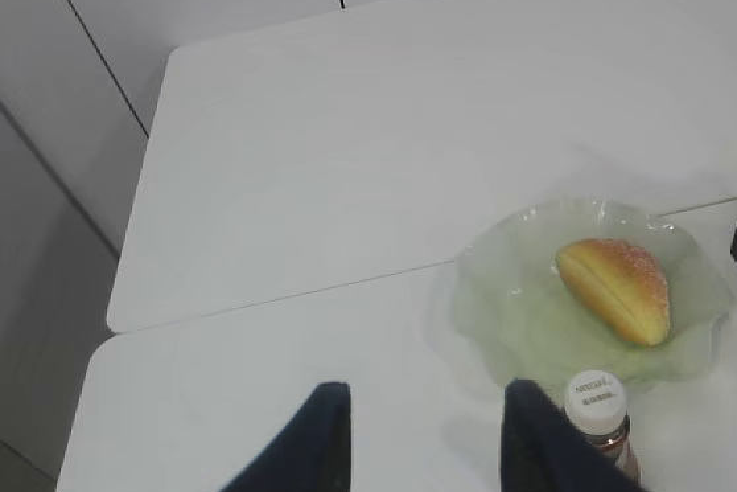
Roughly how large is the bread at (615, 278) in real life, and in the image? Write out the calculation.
Physical size: about 10.2 cm
Edge pixels: (575, 242), (668, 324)
Size in the image = sqrt((668 - 575)^2 + (324 - 242)^2) = 124 px
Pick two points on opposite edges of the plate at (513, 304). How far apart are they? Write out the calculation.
Physical size: about 21.6 cm
Edge pixels: (452, 315), (722, 278)
Size in the image = sqrt((722 - 452)^2 + (315 - 278)^2) = 273 px
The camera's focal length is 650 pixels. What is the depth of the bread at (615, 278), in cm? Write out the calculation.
Depth = focal length * physical size / size in the image = 650 * 10.2 / 124 = 53.5 cm
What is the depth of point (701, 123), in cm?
72.4
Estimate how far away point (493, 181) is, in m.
0.72
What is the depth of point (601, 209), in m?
0.60
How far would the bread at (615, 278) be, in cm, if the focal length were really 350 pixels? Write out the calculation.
Depth = focal length * physical size / size in the image = 350 * 10.2 / 124 = 28.8 cm
